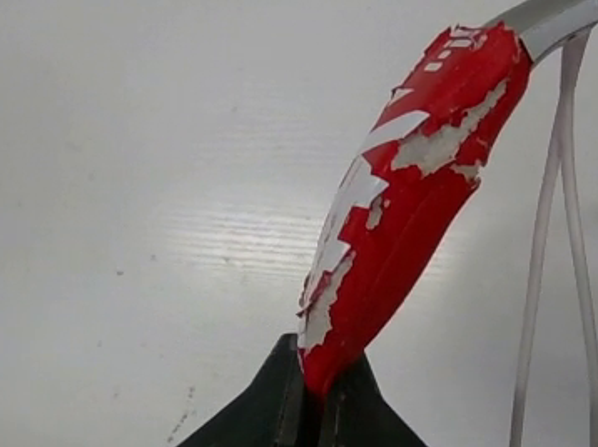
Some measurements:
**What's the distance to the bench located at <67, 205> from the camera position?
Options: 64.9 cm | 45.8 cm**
45.8 cm

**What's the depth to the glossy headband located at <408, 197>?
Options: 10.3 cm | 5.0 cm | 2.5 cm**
10.3 cm

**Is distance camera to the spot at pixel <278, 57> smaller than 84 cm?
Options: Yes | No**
Yes

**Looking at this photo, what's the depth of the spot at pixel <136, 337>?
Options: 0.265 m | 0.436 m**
0.436 m

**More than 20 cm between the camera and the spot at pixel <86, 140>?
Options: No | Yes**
Yes

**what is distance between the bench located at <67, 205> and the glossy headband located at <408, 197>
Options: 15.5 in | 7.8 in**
15.5 in

